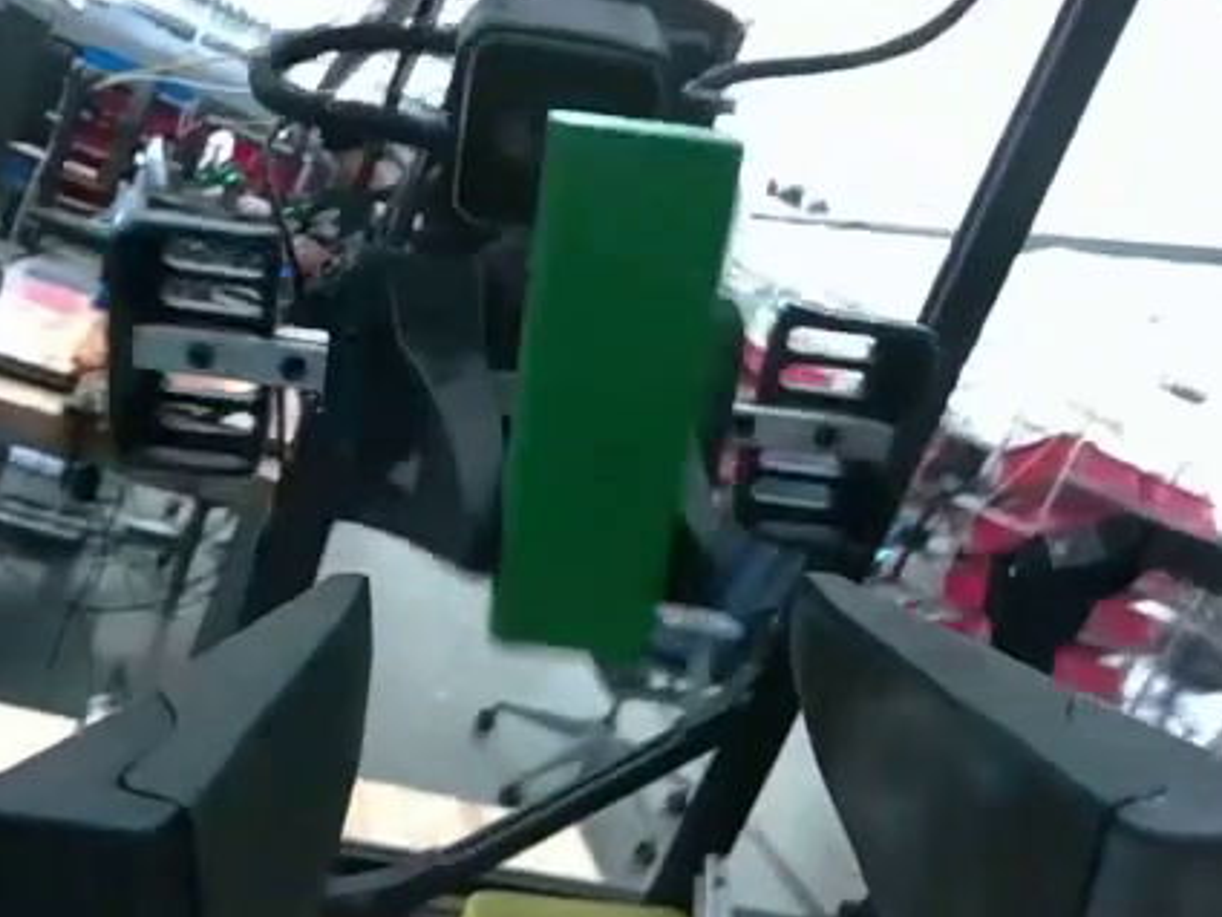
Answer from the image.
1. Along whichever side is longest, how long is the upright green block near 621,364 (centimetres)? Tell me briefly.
The estimate for the length of the upright green block near 621,364 is 7 cm.
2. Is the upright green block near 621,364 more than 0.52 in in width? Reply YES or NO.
YES
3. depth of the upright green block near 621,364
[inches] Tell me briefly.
The upright green block near 621,364 is at a depth of 5 in.
